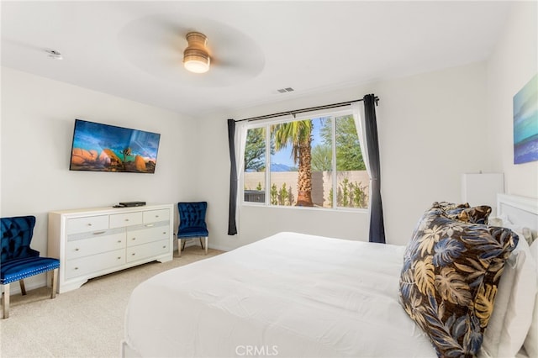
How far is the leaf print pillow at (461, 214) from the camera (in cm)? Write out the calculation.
Opposite edges: (430, 207), (490, 215)
Actual size ≈ 32.7 cm
Size in pixels = √((490 - 430)² + (215 - 207)²) = 61 px
Focal length ≈ 250 px
Distance from the camera = focal length · actual size / size in pixels = 250 · 32.7 / 61 = 134.0 cm
